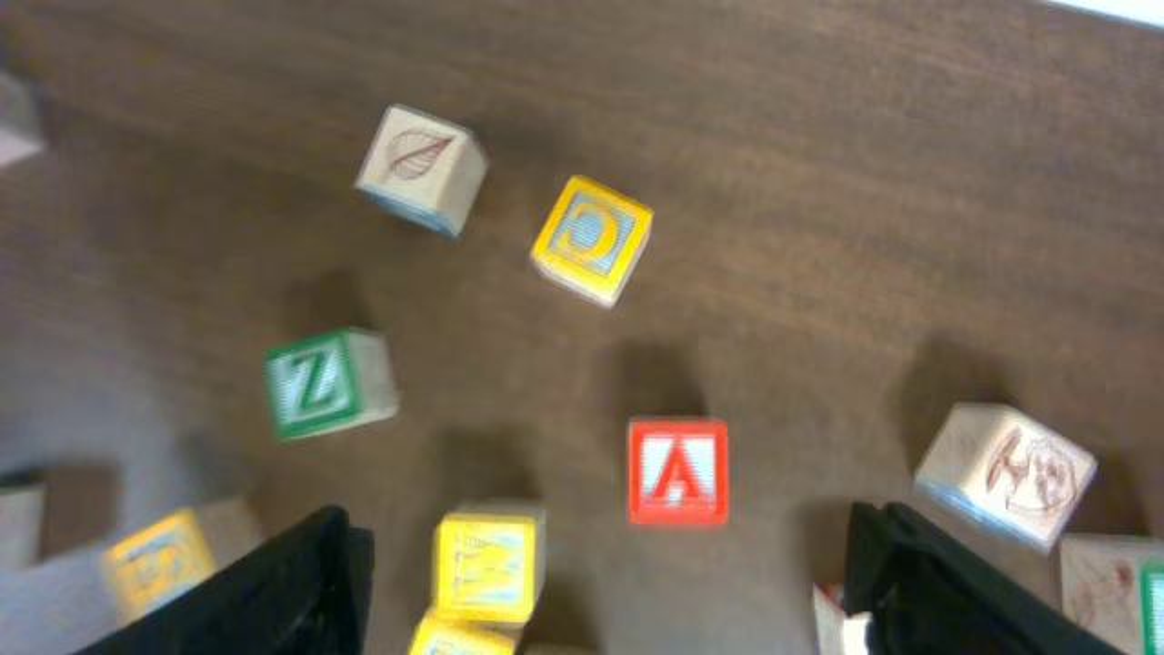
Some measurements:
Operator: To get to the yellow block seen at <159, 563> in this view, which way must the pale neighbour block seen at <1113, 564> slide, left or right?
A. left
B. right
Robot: A
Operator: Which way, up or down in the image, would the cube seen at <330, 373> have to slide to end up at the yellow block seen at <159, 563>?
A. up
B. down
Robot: B
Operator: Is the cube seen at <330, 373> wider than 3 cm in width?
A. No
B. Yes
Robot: B
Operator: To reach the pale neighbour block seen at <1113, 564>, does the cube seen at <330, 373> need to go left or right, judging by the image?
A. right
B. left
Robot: A
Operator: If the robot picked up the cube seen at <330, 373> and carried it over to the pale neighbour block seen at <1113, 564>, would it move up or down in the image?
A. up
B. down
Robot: B
